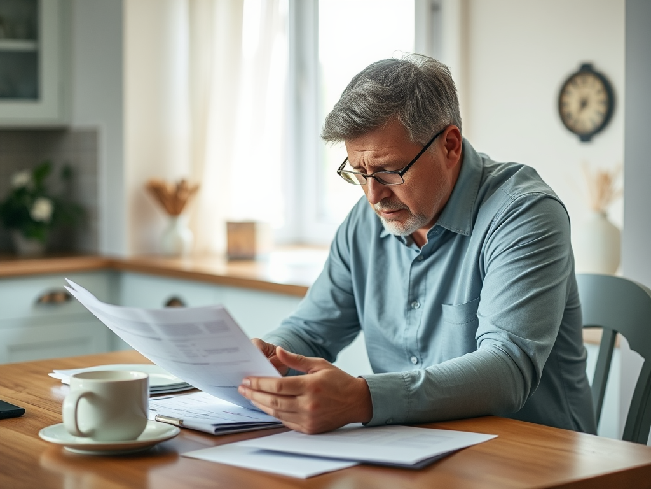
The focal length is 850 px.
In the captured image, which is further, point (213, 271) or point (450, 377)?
point (213, 271)

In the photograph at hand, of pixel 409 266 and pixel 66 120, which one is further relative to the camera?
pixel 66 120

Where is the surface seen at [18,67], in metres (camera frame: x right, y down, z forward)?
(-1.26, -0.73, 3.51)

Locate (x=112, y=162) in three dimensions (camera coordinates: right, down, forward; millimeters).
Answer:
(-863, -333, 3459)

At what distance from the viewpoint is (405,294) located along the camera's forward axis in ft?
5.63

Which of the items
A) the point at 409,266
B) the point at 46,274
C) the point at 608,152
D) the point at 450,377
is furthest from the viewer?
the point at 46,274

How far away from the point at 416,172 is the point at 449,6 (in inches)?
64.2

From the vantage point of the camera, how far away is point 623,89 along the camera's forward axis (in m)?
2.63

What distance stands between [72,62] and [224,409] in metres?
2.65

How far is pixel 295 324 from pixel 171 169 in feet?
6.09

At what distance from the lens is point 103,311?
3.90ft

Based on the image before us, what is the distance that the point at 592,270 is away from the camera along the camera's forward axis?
7.37ft

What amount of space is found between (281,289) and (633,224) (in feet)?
3.63

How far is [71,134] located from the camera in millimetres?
3688

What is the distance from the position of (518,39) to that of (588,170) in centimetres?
55

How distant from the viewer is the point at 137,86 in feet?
11.1

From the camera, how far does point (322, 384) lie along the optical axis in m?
1.16

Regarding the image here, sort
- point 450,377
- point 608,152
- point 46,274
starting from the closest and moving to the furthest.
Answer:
point 450,377 → point 608,152 → point 46,274

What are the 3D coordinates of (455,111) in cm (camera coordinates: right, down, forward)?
(25, -26, 166)

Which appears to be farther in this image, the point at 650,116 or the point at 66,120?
the point at 66,120

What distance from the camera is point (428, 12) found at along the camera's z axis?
306cm

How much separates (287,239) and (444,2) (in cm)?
128

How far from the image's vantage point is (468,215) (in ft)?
5.36
